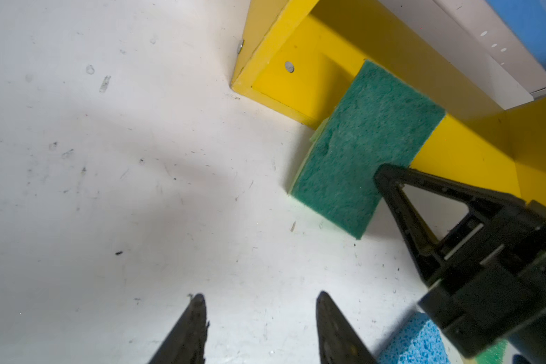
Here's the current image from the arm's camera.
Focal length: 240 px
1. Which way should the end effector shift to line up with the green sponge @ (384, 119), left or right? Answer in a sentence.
From the hand's current position, the green sponge @ (384, 119) is to the right.
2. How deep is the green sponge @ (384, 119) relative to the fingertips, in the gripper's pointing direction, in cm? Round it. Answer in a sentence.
Moving straight along its axis, the tool tip reaches the level of the green sponge @ (384, 119) after 12 cm.
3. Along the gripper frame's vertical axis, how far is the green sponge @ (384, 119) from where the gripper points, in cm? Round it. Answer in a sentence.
The gripper's vertical error to the green sponge @ (384, 119), expressed in its own frame, is 4 cm up.
